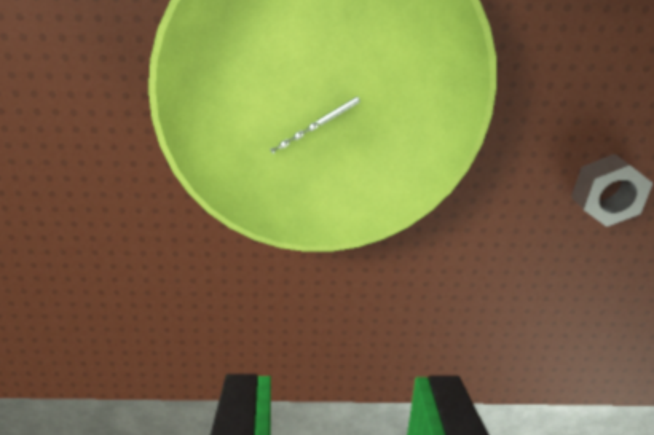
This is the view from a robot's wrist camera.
The bowl at (x=308, y=54) is located 244mm from the end effector's fingertips.
The drill bit at (x=318, y=123) sits 244mm from the gripper's fingertips.
Taken left-right from the claw, the nut at (x=619, y=201) is located 181mm right.
Relative to the gripper, the spot at pixel (x=452, y=206) is on the right.
The separation between the fingertips and the spot at pixel (x=209, y=357) measures 324mm.
Centering the tool tip on the spot at pixel (x=55, y=391) calls for a sideways translation of 167mm left.
